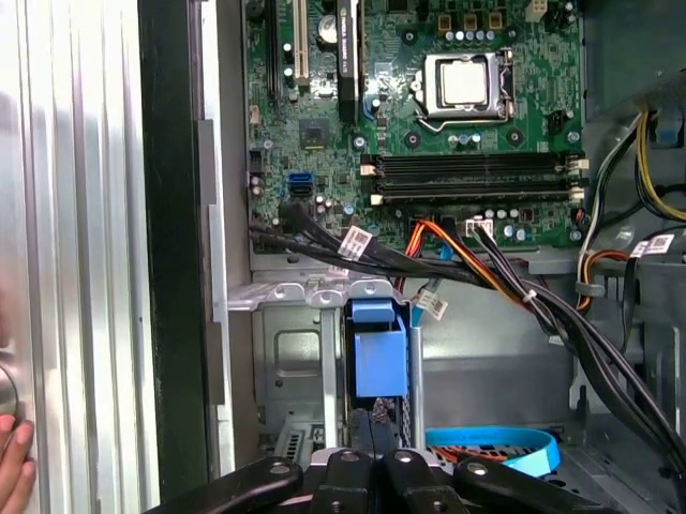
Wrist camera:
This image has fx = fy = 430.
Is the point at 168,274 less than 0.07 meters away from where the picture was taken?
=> No
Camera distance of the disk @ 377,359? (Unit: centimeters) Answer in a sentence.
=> From where the picture was taken, the disk @ 377,359 is about 17.2 centimeters away.
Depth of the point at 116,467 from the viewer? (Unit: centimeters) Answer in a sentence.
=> The distance between the lens and the point at 116,467 is 33.3 centimeters.
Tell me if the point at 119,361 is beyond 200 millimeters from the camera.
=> Yes
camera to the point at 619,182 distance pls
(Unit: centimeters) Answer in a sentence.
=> The point at 619,182 appears at a camera distance of 31.8 centimeters.
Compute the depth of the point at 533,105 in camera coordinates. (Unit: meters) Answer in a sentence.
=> Measured from the camera, the point at 533,105 is 0.309 meters away.
